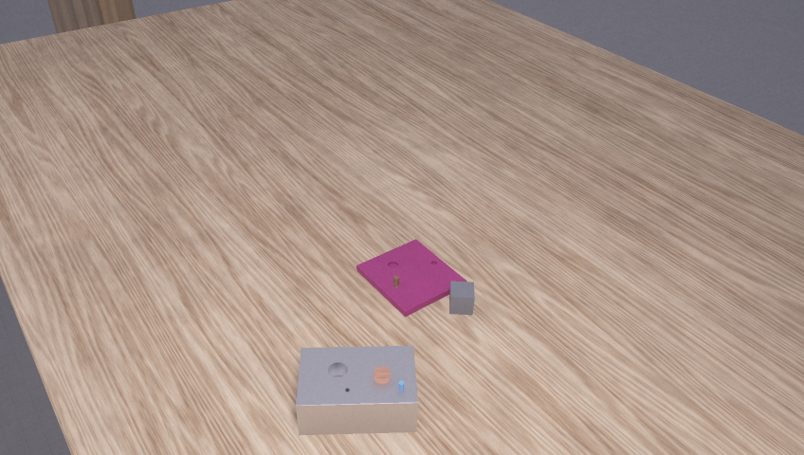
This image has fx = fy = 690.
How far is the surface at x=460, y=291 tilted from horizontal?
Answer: about 0 degrees
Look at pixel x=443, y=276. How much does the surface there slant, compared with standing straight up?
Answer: about 90 degrees
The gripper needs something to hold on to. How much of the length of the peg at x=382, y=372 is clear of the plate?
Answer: about 0.7 cm
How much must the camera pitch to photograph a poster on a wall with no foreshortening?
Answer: about 37 degrees
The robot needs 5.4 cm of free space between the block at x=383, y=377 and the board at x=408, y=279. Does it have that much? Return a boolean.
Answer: true
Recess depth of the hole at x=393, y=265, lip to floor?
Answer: about 0.4 cm
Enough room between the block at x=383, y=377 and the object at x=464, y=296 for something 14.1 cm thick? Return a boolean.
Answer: false
